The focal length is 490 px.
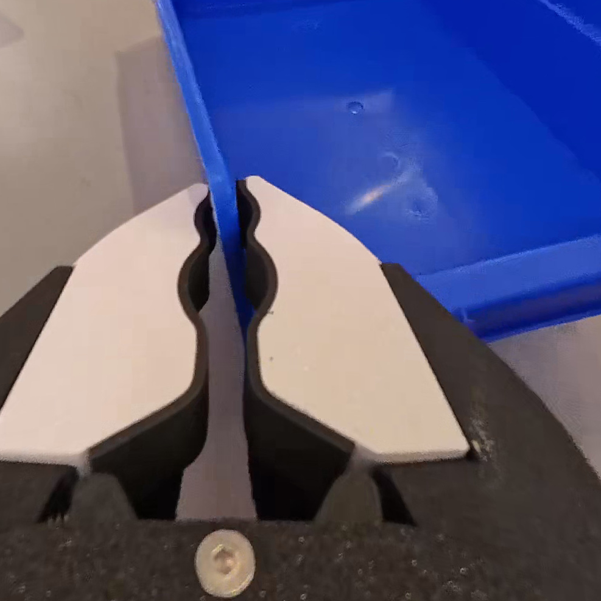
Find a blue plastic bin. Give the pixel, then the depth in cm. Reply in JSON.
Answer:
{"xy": [470, 80], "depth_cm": 28.5}

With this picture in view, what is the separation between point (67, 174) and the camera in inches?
9.64

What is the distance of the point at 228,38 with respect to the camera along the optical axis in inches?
11.51

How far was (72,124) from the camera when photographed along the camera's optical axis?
262 mm

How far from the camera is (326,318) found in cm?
8.6

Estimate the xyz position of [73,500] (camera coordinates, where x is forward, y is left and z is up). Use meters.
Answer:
(0.059, 0.027, -0.023)

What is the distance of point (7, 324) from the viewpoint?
0.253 feet

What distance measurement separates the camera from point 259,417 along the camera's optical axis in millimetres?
75

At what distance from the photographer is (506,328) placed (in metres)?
0.168

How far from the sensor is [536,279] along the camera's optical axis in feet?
0.485

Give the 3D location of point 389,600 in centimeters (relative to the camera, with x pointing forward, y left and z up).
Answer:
(5.3, -0.8, -2.7)
